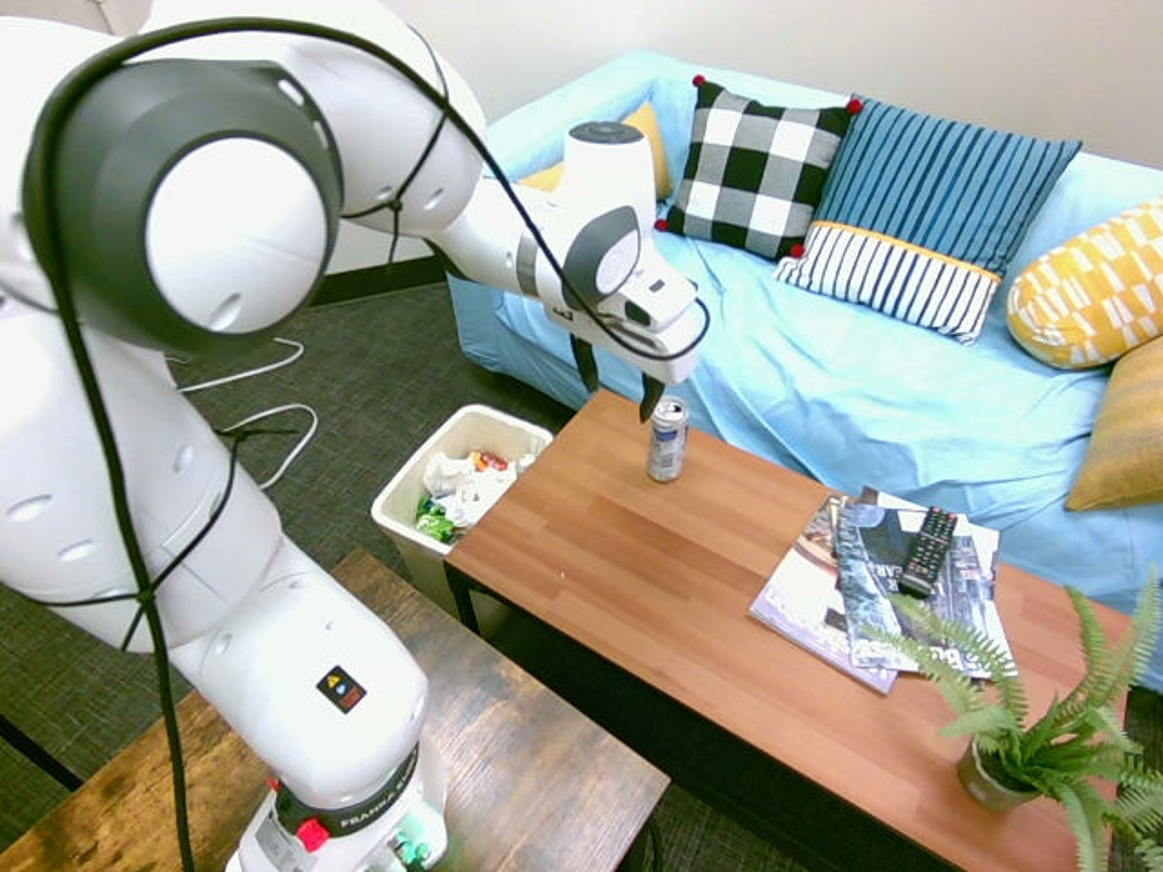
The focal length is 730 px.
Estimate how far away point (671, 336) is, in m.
0.745
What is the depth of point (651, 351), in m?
0.784
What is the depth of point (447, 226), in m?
0.455
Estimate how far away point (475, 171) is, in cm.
43.0
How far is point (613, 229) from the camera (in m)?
0.630
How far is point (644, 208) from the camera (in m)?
0.687
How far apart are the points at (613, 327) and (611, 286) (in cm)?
15.3
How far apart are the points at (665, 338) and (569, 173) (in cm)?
19.2
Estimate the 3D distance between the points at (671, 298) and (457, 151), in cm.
36.0
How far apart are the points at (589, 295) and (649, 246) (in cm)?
12.7
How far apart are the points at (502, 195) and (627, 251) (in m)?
0.125
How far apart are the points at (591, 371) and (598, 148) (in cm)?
32.0
